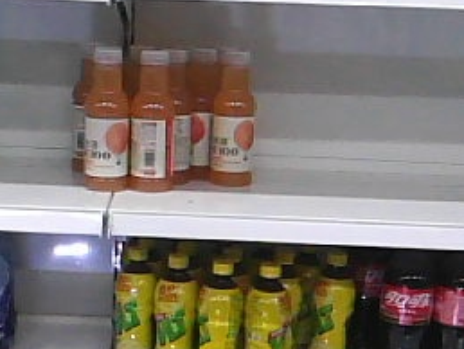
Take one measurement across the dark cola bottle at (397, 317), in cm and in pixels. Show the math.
Physical size: about 7.1 cm
Edges: (379, 316), (428, 320)
Apparent size = sqrt((428 - 379)^2 + (320 - 316)^2) = 49 px
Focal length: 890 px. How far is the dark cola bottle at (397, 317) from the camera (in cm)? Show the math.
Depth = focal length * physical size / apparent size = 890 * 7.1 / 49 = 129.0 cm
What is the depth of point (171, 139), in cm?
127.6
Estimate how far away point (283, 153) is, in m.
1.496
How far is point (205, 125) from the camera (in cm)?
135.5
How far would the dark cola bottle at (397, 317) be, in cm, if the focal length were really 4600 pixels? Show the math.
Depth = focal length * physical size / apparent size = 4600 * 7.1 / 49 = 666.5 cm
